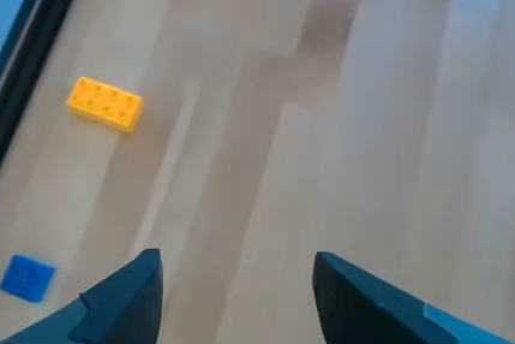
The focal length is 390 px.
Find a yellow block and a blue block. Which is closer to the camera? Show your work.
Yellow block: at (112, 106), depth ≈ 36.6 cm
Blue block: at (27, 279), depth ≈ 33.0 cm
Compare the depths: 33.0 < 36.6
Closer: blue block
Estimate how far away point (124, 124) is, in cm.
36.3
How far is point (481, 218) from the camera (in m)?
0.35
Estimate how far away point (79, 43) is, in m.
0.41
